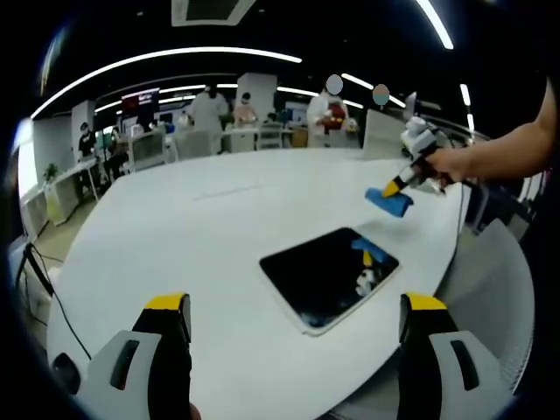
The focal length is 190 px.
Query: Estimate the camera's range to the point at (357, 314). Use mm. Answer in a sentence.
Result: From the lens, the point at (357, 314) is about 227 millimetres away.
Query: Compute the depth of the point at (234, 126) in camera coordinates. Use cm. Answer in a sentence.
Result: From the lens, the point at (234, 126) is about 327.9 centimetres away.
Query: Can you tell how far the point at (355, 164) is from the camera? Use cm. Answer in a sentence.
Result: The z-distance from the camera to the point at (355, 164) is 106.4 centimetres.
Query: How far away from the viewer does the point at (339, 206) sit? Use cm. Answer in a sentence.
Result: The point at (339, 206) appears at a camera distance of 52.3 centimetres.
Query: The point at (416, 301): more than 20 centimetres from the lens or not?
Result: No
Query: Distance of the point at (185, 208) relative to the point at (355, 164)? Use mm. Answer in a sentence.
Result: Going straight from the point at (355, 164) to the point at (185, 208) covers 962 millimetres.
